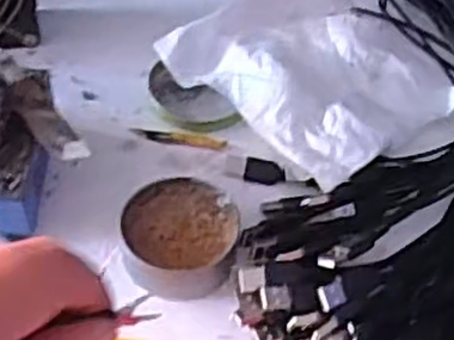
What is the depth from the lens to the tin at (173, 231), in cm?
44.7
